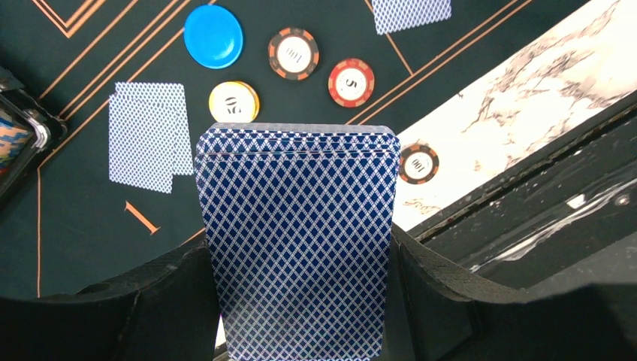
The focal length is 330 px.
1. Ranking the orange-and-black chip at x=293, y=53 and the point at x=314, y=117 by distance from the camera, which comes out farther? Reply in plain English.
Comparing the point at x=314, y=117 and the orange-and-black chip at x=293, y=53, the more distant object is the point at x=314, y=117.
2. Say the depth of the yellow round chip at x=233, y=101. Reply in plain English.
The image puts the yellow round chip at x=233, y=101 at a depth of 28.3 cm.
3. which one is more distant the point at x=352, y=271 or the red-and-white chip at x=350, y=82
Reply in plain English.
For the point at x=352, y=271 versus the red-and-white chip at x=350, y=82, the deeper object is the red-and-white chip at x=350, y=82.
4. what depth is the flat blue disc at x=213, y=35 at
Reply in plain English.
In this image, the depth of the flat blue disc at x=213, y=35 is roughly 27.3 cm.
5. Determine whether the point at x=162, y=25 is positioned farther from the camera than the point at x=158, y=236.
no
